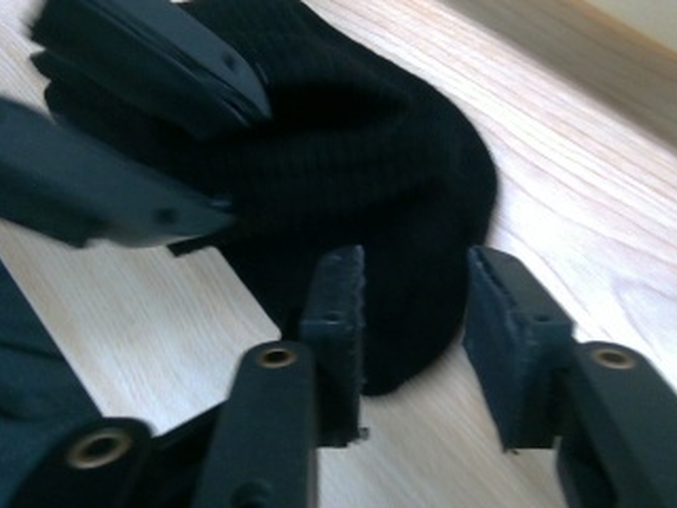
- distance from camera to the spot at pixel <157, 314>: 15.5 centimeters
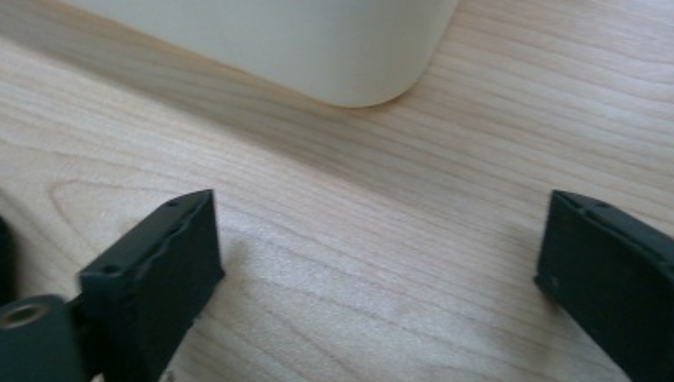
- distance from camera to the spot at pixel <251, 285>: 9.9 centimeters
